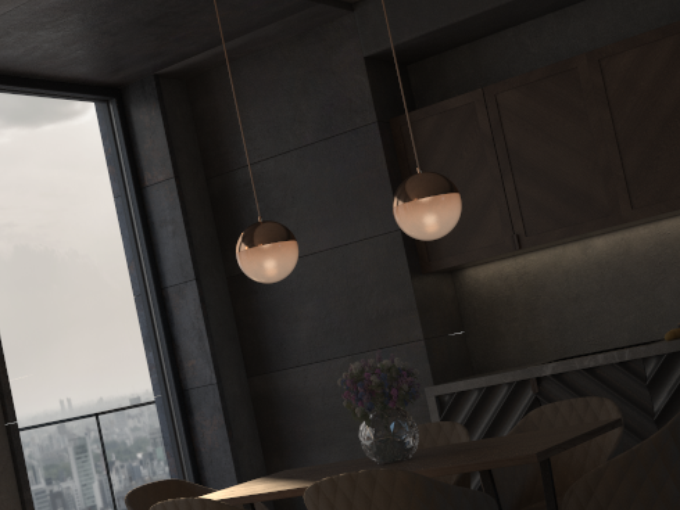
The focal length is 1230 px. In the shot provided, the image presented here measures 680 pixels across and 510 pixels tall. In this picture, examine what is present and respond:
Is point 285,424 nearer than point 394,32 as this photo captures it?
No

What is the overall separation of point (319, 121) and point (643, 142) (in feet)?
5.79

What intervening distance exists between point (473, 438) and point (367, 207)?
1.37 metres

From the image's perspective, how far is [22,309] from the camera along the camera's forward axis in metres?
6.14

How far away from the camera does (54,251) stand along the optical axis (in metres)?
6.43

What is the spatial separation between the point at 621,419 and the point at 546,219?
211 centimetres

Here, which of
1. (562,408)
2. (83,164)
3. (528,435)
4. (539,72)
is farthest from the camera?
(83,164)

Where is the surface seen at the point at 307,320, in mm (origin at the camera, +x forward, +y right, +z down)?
(6917, -186, 374)

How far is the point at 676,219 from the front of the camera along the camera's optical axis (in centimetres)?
633

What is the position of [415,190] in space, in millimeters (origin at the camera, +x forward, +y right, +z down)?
(4229, 256, -218)

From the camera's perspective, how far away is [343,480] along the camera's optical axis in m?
3.54

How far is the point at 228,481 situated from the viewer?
6826 mm

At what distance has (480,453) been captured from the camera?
404 cm

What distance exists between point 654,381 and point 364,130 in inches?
80.3

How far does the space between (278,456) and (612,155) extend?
253 centimetres

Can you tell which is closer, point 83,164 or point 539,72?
point 539,72

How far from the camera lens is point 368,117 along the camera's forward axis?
21.9 ft

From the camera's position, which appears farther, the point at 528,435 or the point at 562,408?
the point at 562,408

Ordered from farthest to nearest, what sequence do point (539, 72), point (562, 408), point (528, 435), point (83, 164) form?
1. point (83, 164)
2. point (539, 72)
3. point (562, 408)
4. point (528, 435)

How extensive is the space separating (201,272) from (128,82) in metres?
1.18

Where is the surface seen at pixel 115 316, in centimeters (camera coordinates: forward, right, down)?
(671, -124, 34)

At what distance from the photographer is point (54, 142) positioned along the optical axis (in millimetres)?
6629

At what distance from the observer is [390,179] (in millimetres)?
6627
